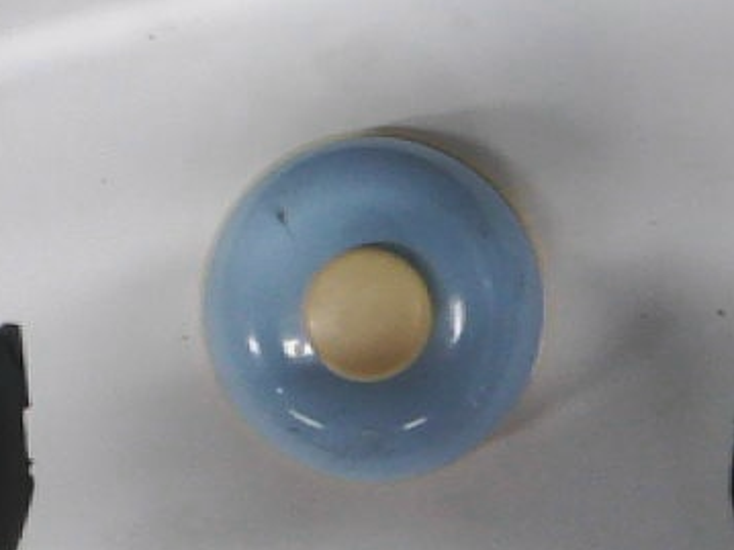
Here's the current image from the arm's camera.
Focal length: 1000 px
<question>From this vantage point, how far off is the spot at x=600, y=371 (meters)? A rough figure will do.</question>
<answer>0.19 metres</answer>
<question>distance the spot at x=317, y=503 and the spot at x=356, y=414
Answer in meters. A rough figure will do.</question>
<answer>0.04 metres</answer>
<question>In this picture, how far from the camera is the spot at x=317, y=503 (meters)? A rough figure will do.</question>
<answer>0.20 metres</answer>
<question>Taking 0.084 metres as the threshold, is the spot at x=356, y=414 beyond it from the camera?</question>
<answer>yes</answer>
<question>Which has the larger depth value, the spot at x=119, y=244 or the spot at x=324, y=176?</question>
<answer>the spot at x=119, y=244</answer>
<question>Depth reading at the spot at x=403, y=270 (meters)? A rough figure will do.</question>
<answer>0.15 metres</answer>
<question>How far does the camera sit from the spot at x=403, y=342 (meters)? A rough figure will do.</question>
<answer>0.15 metres</answer>
